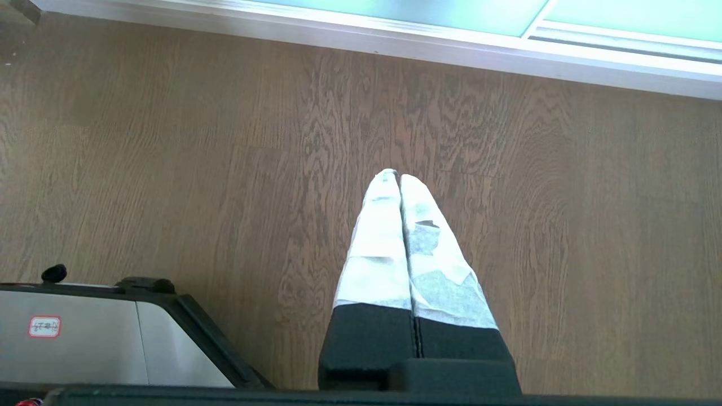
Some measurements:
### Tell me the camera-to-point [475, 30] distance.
65.1 cm

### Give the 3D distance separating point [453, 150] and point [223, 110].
45.9 cm

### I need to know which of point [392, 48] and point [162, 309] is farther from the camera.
point [392, 48]

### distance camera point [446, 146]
71.4 cm

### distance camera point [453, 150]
71.3 cm

